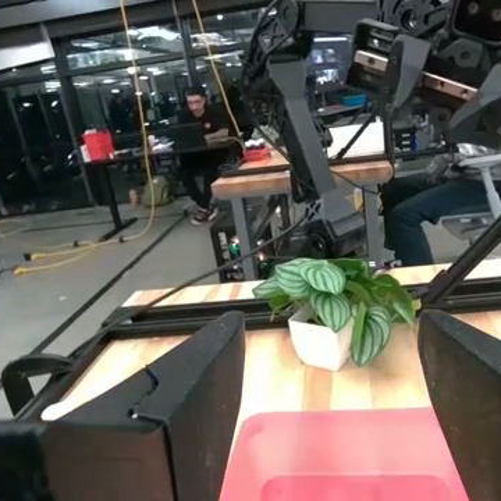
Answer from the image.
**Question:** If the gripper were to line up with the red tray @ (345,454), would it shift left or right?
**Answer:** right

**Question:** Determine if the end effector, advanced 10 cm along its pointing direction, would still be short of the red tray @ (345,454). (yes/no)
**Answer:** yes

